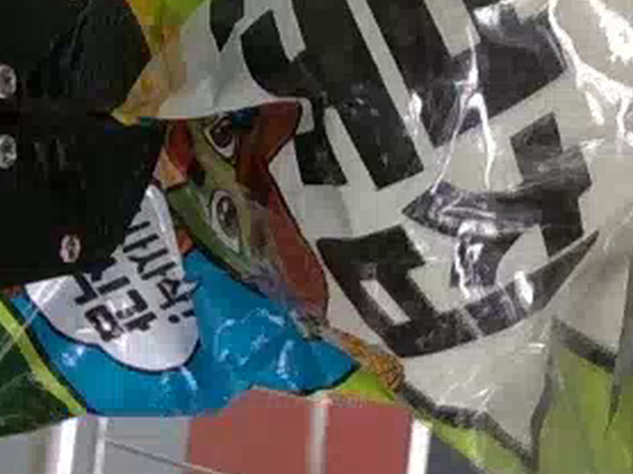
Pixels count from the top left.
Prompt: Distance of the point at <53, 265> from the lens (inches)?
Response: ~5.9 in

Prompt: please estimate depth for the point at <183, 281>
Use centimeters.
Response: ~17.4 cm

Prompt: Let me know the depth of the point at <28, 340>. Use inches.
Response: ~7.0 in

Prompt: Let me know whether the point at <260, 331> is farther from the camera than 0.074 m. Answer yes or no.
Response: yes

